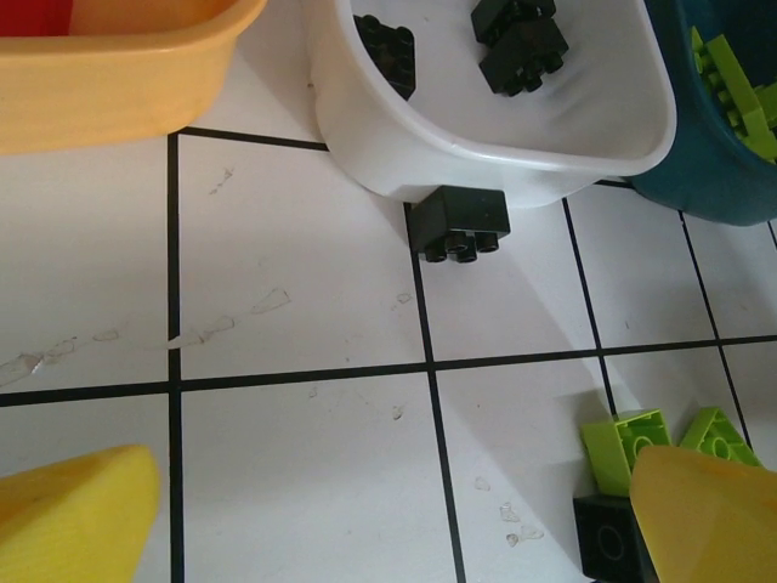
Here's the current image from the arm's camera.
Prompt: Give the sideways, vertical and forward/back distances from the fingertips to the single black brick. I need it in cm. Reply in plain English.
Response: 2.8 centimeters right, 1.3 centimeters up and 11.6 centimeters forward.

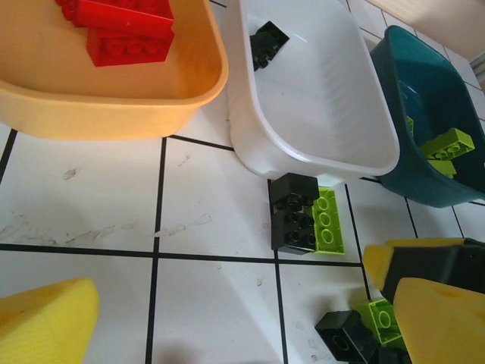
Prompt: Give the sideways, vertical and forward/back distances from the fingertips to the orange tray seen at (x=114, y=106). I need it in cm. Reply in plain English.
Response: 7.3 centimeters left, 3.7 centimeters up and 9.9 centimeters forward.

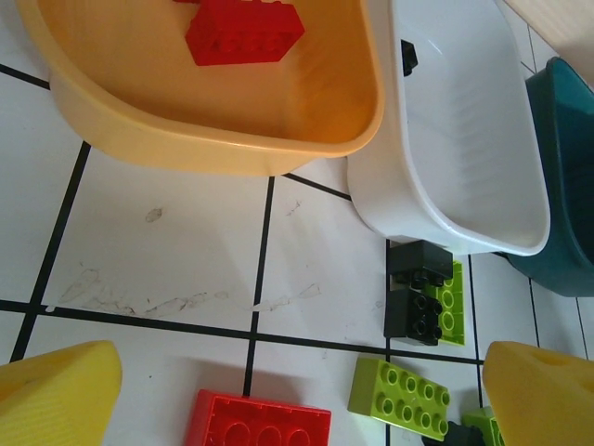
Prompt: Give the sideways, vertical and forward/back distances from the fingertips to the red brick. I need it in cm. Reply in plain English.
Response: 1.6 centimeters left, 8.1 centimeters down and 3.8 centimeters forward.

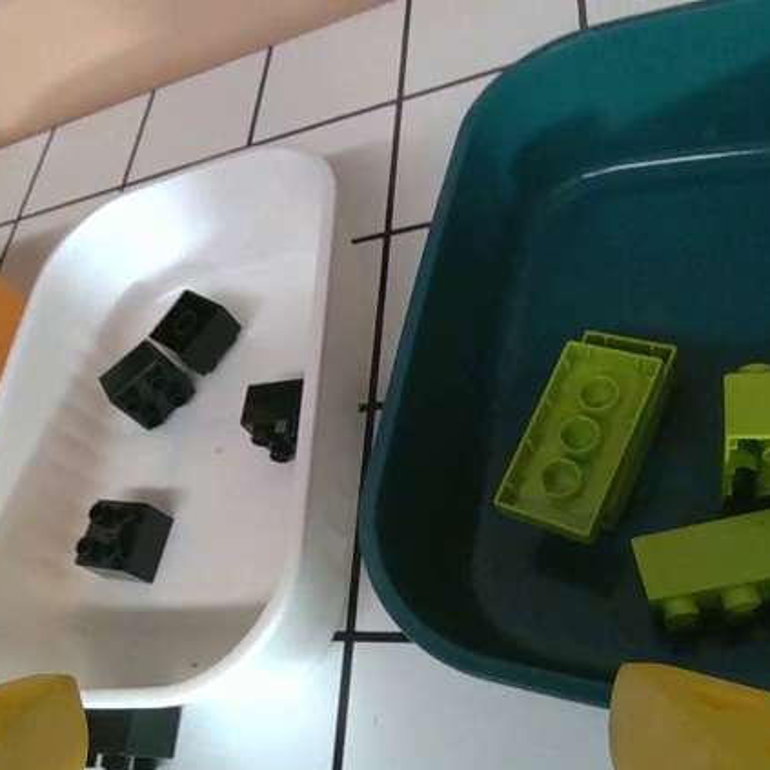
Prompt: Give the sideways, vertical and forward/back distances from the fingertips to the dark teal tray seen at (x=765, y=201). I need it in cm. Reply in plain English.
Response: 16.6 centimeters right, 3.4 centimeters up and 22.1 centimeters forward.

